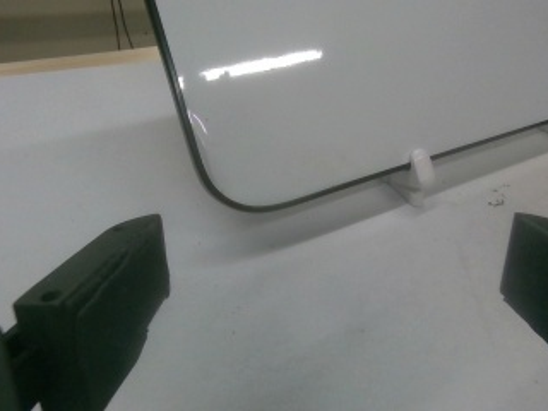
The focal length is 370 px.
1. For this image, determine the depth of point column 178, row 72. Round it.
17 cm.
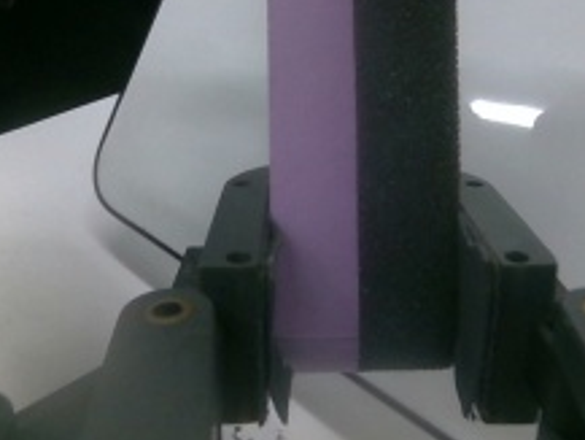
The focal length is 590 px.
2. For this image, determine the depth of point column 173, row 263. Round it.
31 cm.
